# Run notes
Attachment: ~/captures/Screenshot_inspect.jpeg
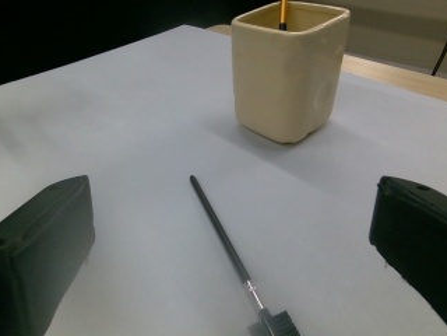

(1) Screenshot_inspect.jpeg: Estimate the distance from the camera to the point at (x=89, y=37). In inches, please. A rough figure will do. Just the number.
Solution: 29
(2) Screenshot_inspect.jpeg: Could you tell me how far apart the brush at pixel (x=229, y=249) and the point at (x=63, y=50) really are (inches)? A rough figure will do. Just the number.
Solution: 28
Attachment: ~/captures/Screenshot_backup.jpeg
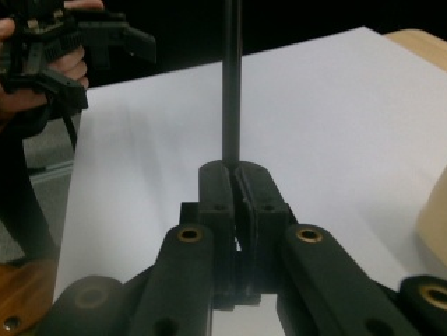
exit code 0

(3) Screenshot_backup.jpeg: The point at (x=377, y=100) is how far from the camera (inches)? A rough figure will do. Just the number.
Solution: 15
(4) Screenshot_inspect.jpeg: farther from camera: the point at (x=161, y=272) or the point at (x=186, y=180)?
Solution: point at (x=186, y=180)
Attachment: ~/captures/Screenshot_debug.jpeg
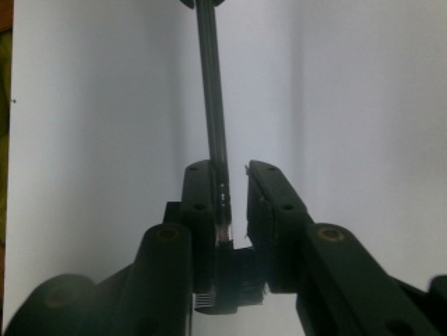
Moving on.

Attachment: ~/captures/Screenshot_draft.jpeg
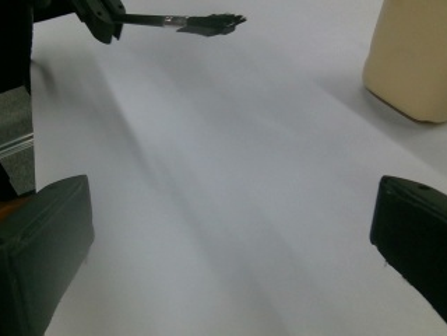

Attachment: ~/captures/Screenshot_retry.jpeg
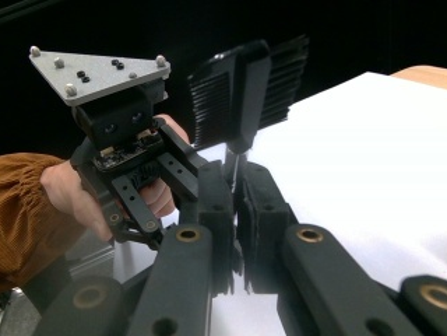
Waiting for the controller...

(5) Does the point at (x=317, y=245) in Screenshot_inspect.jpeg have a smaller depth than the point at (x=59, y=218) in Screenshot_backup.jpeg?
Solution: Yes
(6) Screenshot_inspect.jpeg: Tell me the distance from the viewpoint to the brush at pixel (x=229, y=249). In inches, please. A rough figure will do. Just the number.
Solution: 9
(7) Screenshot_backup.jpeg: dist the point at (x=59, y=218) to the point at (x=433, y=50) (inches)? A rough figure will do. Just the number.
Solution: 50
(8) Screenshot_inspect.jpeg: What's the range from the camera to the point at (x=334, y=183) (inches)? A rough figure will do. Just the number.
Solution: 10
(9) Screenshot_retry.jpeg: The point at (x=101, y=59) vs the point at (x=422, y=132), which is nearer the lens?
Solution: point at (x=101, y=59)
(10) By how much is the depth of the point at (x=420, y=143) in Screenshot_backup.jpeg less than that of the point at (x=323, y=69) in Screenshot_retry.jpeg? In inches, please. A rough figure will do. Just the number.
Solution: 22
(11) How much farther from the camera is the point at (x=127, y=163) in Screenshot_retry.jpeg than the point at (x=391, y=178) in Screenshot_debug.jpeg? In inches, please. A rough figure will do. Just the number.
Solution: 1
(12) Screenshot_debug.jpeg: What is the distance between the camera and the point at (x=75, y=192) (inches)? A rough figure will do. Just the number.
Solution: 7
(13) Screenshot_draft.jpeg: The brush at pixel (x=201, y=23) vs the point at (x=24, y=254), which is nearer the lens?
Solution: point at (x=24, y=254)
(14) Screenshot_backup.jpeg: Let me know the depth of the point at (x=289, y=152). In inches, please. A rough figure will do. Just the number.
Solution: 14
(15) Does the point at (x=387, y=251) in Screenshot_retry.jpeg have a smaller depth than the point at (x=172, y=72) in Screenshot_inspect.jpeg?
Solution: Yes
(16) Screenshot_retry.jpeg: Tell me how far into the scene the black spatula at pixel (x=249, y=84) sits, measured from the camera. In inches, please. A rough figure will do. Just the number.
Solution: 3
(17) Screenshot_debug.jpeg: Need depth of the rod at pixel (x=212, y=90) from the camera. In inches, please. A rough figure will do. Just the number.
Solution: 3
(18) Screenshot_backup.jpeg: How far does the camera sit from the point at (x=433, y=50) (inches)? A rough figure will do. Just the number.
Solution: 20
